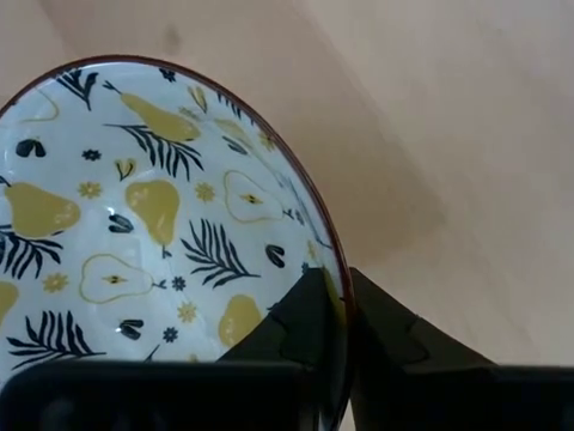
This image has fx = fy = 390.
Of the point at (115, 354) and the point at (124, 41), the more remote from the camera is the point at (124, 41).
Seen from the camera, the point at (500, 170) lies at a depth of 13.8 centimetres.
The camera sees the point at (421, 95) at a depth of 14.2 centimetres.
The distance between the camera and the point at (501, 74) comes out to 13.4 centimetres.
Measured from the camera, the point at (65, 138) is 12.2 centimetres away.
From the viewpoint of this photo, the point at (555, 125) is 13.1 centimetres away.
